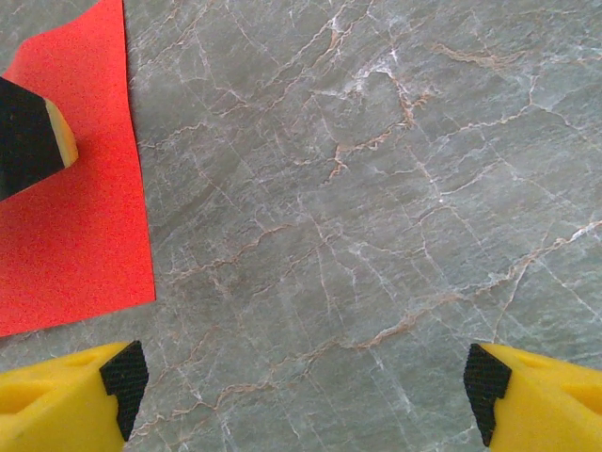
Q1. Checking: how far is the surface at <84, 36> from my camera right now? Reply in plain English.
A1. The depth of the surface at <84, 36> is 22.9 cm.

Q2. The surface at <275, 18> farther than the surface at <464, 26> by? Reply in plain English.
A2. Along the viewing axis, the surface at <275, 18> lies beyond the surface at <464, 26> by 3.6 cm.

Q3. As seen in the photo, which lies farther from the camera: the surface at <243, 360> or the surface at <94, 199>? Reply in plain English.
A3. Ranking the surface at <243, 360> and the surface at <94, 199> by depth, the farther comes out as the surface at <94, 199>.

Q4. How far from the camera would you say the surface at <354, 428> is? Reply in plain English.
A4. The depth of the surface at <354, 428> is 13.1 cm.

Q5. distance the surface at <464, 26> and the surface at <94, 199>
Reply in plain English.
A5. The Euclidean distance from the surface at <464, 26> to the surface at <94, 199> measures 19.9 cm.

